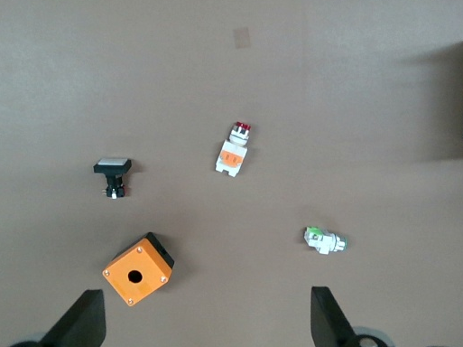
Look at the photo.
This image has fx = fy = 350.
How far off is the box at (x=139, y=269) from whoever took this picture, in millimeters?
528 mm

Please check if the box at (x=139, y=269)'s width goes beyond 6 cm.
yes

